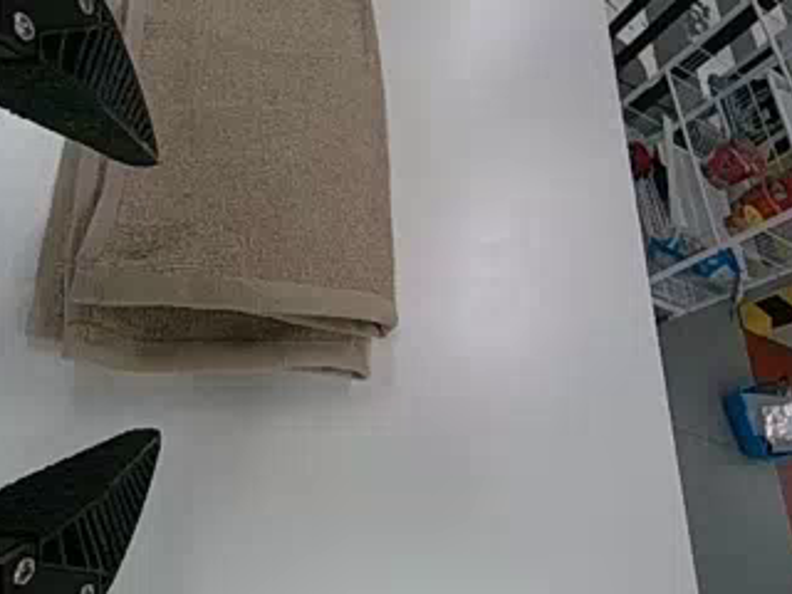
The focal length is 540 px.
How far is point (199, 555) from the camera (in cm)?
23.3
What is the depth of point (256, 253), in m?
0.271
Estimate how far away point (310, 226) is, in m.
0.294
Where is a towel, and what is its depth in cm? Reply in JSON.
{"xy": [216, 266], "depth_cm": 25.7}
